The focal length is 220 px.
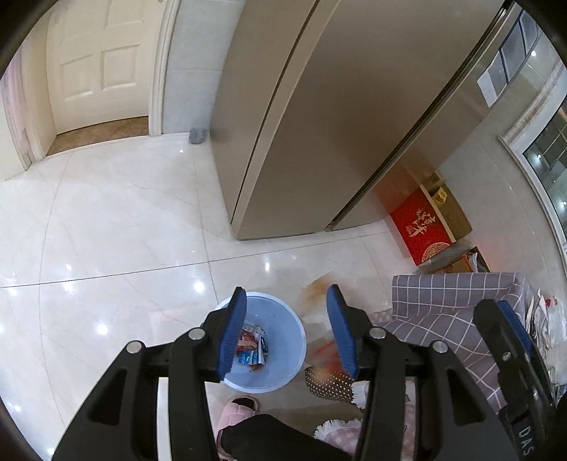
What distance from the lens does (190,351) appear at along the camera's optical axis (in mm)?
65

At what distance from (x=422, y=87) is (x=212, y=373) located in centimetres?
65.8

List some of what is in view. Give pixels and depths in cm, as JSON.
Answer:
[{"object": "bin", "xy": [287, 333], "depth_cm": 55.4}]

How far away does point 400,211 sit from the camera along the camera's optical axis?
1.245 meters

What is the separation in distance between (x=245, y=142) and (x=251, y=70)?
229mm

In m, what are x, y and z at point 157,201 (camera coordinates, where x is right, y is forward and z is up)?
(-0.544, 0.807, 0.151)

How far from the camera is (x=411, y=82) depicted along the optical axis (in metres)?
0.366

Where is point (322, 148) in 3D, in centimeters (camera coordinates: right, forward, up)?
(9.6, 52.3, 22.9)

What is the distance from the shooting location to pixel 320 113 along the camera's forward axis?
1.373 ft

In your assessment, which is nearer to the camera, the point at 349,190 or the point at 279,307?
the point at 279,307

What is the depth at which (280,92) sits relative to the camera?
0.387 meters

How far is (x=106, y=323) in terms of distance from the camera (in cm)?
50.8

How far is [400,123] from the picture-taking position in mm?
497

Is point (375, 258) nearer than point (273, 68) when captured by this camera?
No

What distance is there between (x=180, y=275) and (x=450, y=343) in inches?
30.97

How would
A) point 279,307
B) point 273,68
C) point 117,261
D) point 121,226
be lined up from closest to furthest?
point 273,68 → point 279,307 → point 117,261 → point 121,226

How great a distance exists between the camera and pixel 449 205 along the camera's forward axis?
1.096 m

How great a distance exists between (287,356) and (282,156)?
1.715ft
